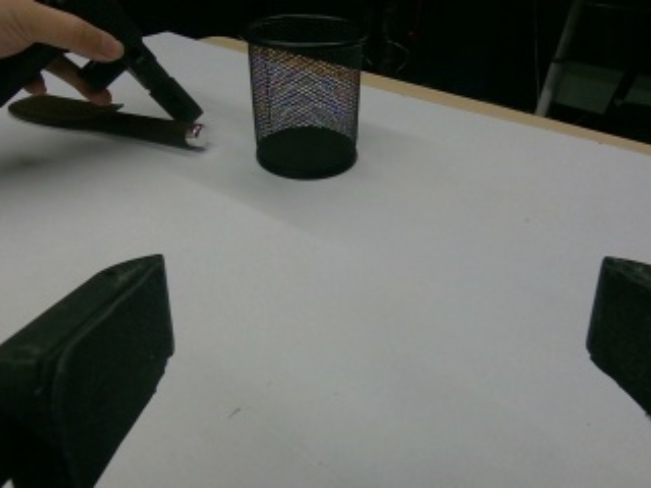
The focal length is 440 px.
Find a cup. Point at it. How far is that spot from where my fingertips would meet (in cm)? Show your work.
Where the fingertips would meet: pixel (373, 269), depth ≈ 11.2 cm
Cup: pixel (306, 47), depth ≈ 27.4 cm
Forward = object depth - fingertip depth = 27.4 - 11.2 = 16.2 cm
Right of the fingertips ≈ -2.9 cm
Down from the fingertips ≈ -12.8 cm
Straight-line distance = √(forward² + right² + down²) = √(16.2² + (-2.9)² + (-12.8)²) = 20.8 cm
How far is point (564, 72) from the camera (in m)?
1.518
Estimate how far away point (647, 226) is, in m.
0.303
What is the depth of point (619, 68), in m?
1.416
